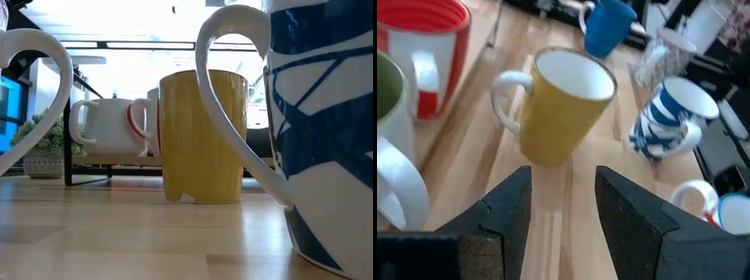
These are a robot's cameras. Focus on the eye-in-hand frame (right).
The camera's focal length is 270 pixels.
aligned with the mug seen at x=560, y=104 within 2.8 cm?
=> yes
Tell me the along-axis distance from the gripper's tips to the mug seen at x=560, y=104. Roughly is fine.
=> about 16 cm
